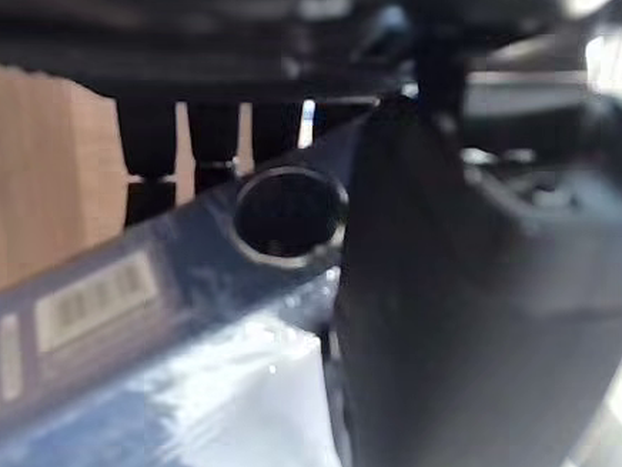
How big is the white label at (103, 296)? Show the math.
Actual span ≈ 2.4 cm
Opposite edges: (36, 329), (152, 273)
Apparent span = √((152 - 36)² + (329 - 273)²) = 129 px
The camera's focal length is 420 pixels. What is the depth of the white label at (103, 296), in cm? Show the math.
Depth = focal length · actual span / apparent span = 420 · 2.4 / 129 = 7.8 cm
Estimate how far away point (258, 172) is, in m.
0.090
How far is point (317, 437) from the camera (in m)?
0.091
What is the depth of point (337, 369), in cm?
8.0
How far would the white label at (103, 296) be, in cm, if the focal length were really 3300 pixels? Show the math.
Depth = focal length · actual span / apparent span = 3300 · 2.4 / 129 = 61.4 cm
